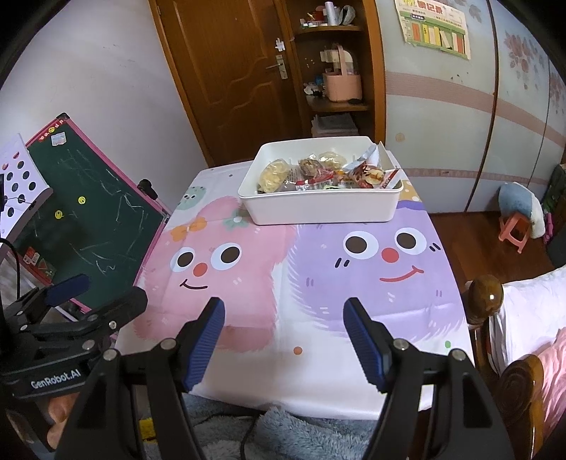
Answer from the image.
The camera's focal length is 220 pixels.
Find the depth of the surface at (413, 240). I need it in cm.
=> 35.9 cm.
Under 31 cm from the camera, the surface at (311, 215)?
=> No.
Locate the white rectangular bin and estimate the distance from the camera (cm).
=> (323, 208), 39.5 cm
